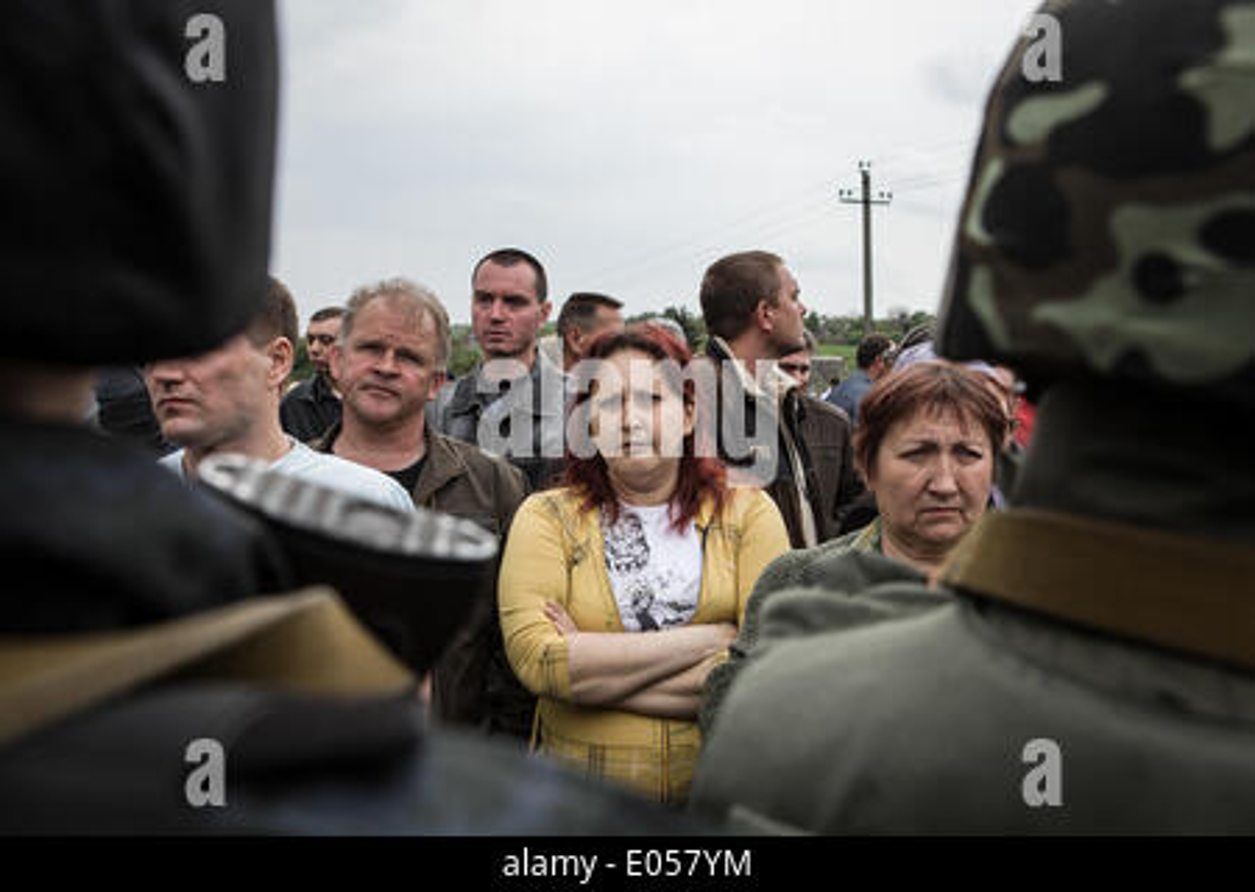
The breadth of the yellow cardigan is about 1.5 feet.
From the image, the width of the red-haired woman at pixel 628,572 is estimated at 1.2 feet.
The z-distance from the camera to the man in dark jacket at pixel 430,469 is 9.4 feet.
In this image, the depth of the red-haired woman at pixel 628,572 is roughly 8.4 feet.
